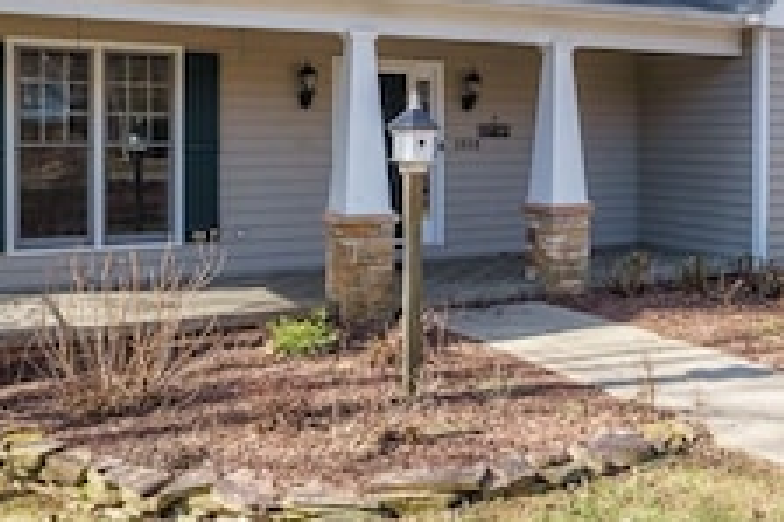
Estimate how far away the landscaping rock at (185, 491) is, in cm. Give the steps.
Endpoints: (147, 512), (215, 475)
Physical span ≈ 34.7 cm
Apparent span = √((215 - 147)² + (512 - 475)²) = 77 px
Focal length ≈ 950 px
Distance from the camera = focal length · physical span / apparent span = 950 · 34.7 / 77 = 428.1 cm
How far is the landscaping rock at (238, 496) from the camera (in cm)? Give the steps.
Endpoints: (206, 495), (277, 503)
Physical span ≈ 31.2 cm
Apparent span = √((277 - 206)² + (503 - 495)²) = 71 px
Distance from the camera = focal length · physical span / apparent span = 950 · 31.2 / 71 = 417.5 cm
